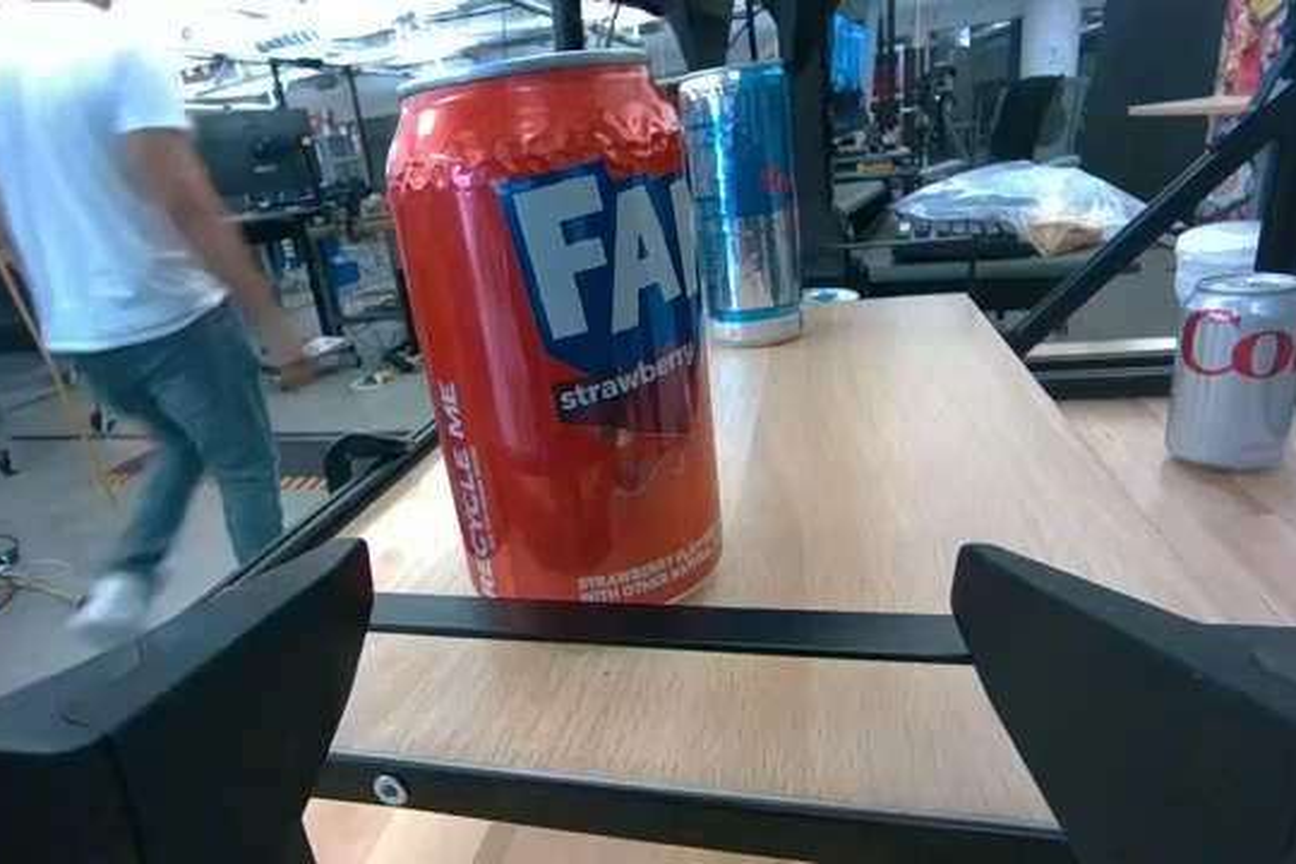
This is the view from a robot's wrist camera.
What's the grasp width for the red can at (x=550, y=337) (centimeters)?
6.0
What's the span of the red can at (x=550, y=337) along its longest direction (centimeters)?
11.4
